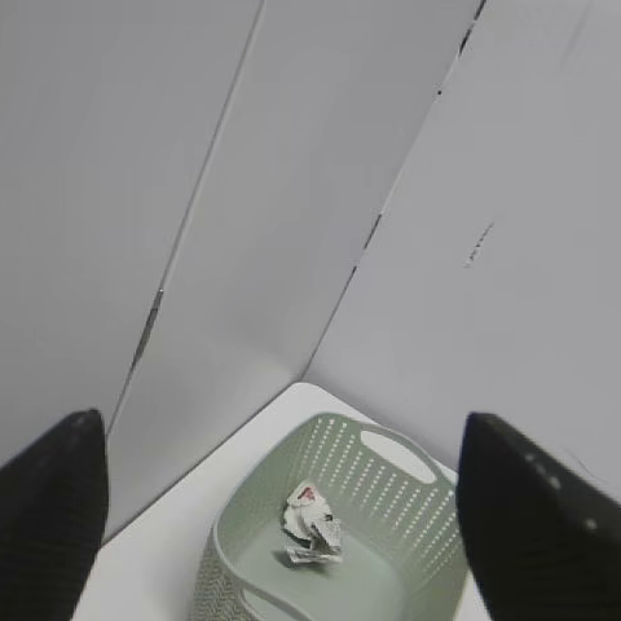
> Is the basket near 239,542 within 7.5 inches of the gripper fingertips along a straight line?
(A) No (B) Yes
A
> To close up the space between the gripper and the paper near 308,524, which way should the gripper move sideways?
(A) right (B) left
A
> Would a 7.8 inches advance of the gripper push its fingertips past the spot where they're even with the paper near 308,524?
(A) No (B) Yes
A
